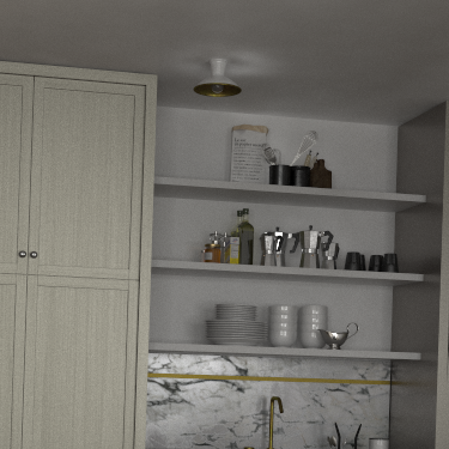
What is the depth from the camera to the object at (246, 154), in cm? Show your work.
Edges: (252, 124), (249, 182)
Physical span across the view ~ 27.9 cm
Span in the image = sqrt((252 - 249)**2 + (182 - 124)**2) = 58 px
Focal length ~ 1060 px
Distance from the camera = focal length * physical span / span in the image = 1060 * 27.9 / 58 = 509.9 cm
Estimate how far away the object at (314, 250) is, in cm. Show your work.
Edges: (310, 226), (310, 268)
Physical span across the view ~ 19.8 cm
Span in the image = 268 - 226 = 42 px
Distance from the camera = focal length * physical span / span in the image = 1060 * 19.8 / 42 = 499.7 cm
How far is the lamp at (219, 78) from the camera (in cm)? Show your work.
Edges: (193, 88), (241, 88)
Physical span across the view ~ 19.4 cm
Span in the image = 241 - 193 = 48 px
Distance from the camera = focal length * physical span / span in the image = 1060 * 19.4 / 48 = 428.4 cm
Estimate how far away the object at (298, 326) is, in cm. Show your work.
Edges: (268, 325), (327, 325)
Physical span across the view ~ 28.5 cm
Span in the image = 327 - 268 = 59 px
Distance from the camera = focal length * physical span / span in the image = 1060 * 28.5 / 59 = 512.0 cm
